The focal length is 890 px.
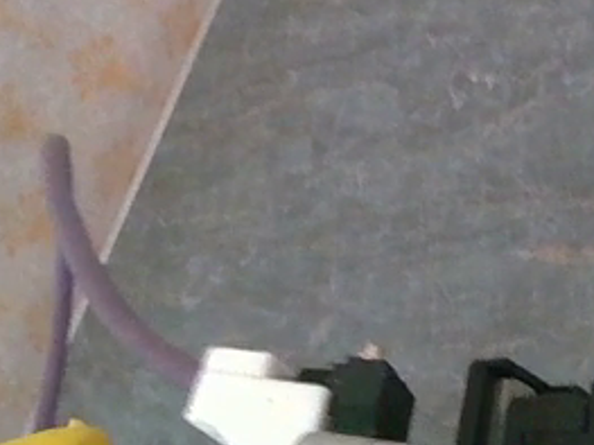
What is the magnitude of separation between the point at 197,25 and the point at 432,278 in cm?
40.7

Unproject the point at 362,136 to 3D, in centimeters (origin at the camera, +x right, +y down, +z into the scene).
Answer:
(4.5, -5.9, 59.9)

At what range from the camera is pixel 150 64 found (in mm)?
816

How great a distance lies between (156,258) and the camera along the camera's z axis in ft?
2.304

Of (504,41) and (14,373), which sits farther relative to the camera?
(14,373)

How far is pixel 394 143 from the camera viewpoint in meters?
0.578

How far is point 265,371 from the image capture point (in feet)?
0.594

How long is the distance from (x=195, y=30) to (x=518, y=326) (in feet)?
1.551

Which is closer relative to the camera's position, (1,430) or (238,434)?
(238,434)

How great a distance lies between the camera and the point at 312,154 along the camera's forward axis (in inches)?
24.57

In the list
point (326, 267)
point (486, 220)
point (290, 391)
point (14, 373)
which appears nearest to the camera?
point (290, 391)

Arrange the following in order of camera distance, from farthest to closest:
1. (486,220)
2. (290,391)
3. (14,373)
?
(14,373), (486,220), (290,391)

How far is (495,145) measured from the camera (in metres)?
0.523

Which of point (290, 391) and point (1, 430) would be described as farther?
point (1, 430)

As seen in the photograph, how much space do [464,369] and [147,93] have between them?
0.446m

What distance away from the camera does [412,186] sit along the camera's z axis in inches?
21.96

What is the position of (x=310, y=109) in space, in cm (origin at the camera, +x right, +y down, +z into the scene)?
(1.0, -8.2, 63.9)

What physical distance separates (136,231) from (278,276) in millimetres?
167

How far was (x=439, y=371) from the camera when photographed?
507mm

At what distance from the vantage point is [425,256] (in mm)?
535

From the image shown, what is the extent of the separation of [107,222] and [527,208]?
448mm

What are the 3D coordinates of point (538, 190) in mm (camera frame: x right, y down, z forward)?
(138, -18, 495)

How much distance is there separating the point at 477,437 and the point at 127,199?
0.606 metres
